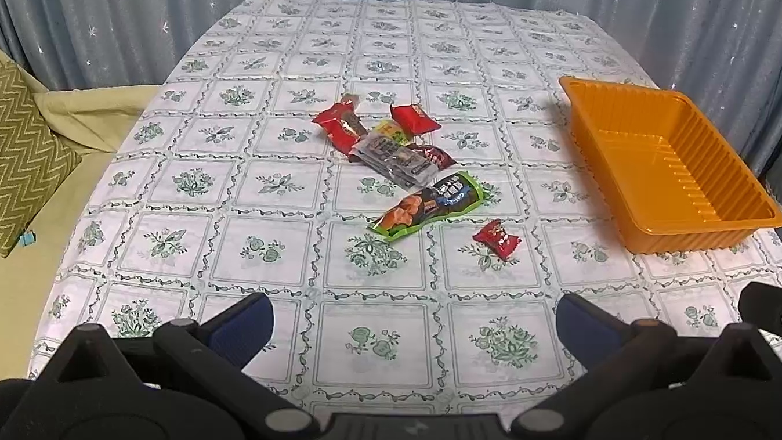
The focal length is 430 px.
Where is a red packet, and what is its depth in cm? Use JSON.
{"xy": [492, 234], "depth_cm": 39.0}
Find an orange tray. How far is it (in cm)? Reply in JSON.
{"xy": [676, 187], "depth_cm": 48.6}
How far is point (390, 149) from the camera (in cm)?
45.9
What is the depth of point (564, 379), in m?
0.300
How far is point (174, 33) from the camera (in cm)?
93.8
